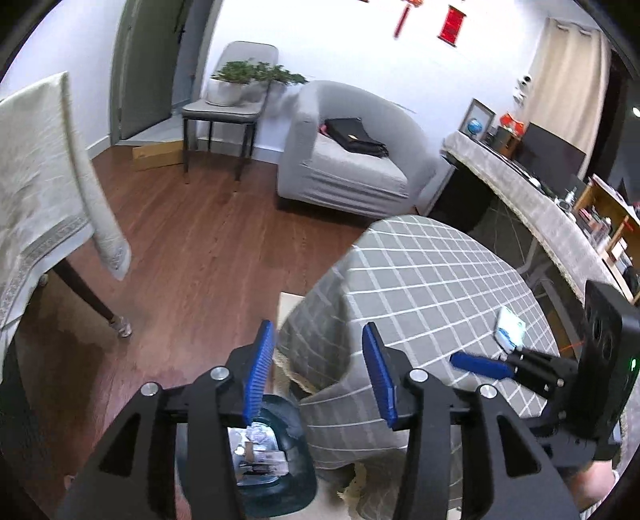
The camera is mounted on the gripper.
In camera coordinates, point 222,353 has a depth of 66.9 cm.
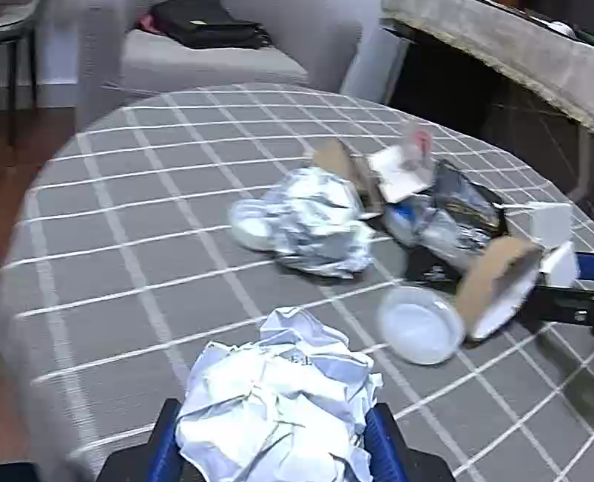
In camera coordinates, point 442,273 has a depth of 23.5 cm.
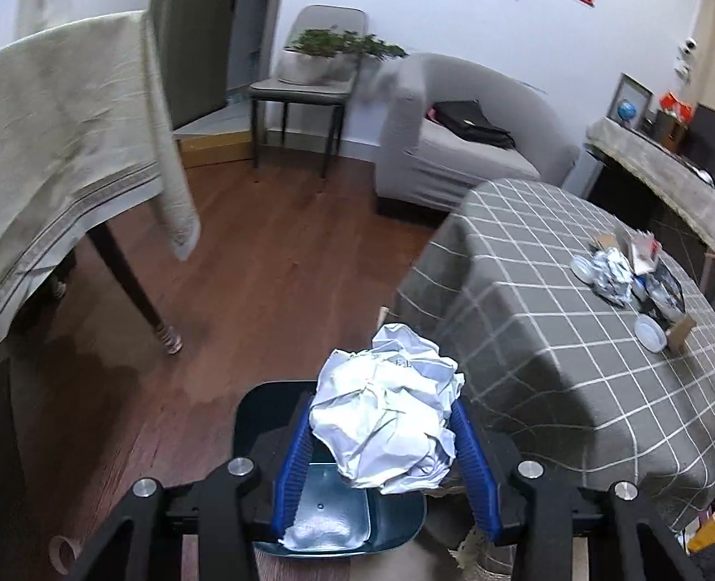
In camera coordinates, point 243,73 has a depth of 253.2 cm.
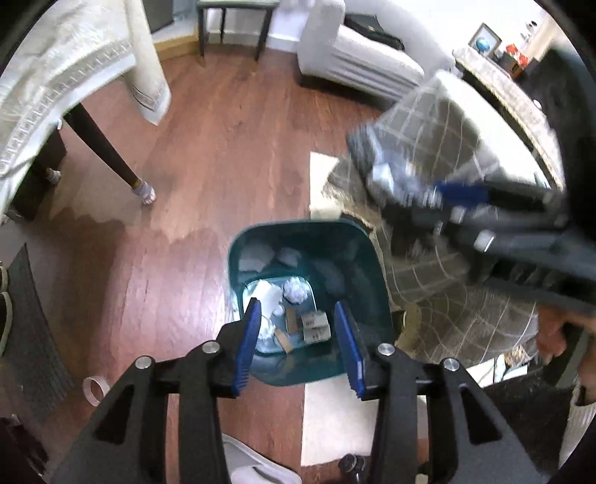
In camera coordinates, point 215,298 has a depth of 53.8 cm.
